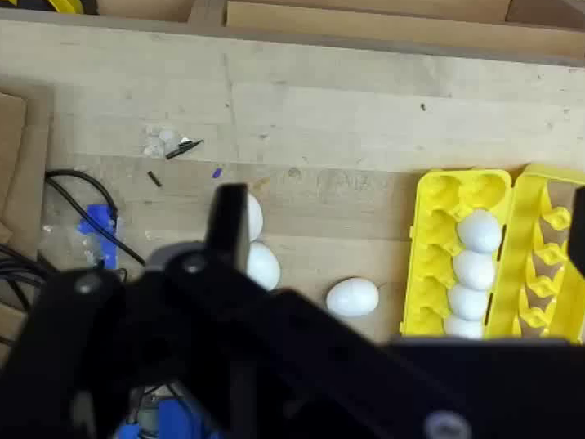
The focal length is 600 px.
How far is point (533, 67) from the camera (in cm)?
60.9
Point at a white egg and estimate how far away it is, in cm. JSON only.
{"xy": [351, 301], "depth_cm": 69.5}
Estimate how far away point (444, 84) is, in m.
0.612
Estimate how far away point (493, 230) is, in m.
0.644
